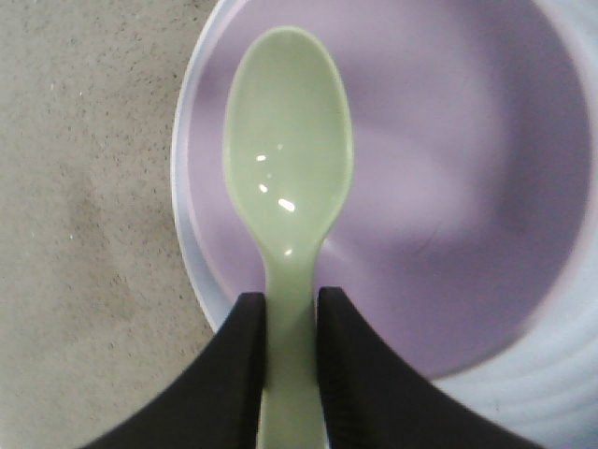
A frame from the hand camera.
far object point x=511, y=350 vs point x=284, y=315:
Point x=511, y=350.
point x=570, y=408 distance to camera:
15.2 cm.
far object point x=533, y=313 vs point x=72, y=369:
Point x=72, y=369.
